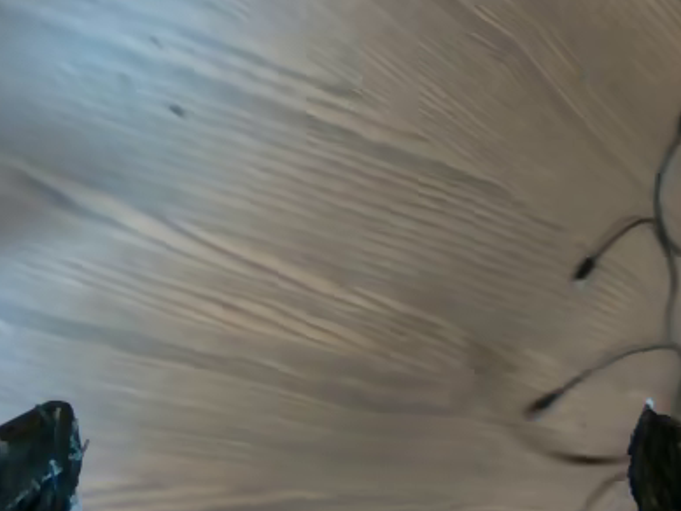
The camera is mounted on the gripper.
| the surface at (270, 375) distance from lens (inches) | 16 |
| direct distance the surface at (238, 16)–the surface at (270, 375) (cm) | 23 |
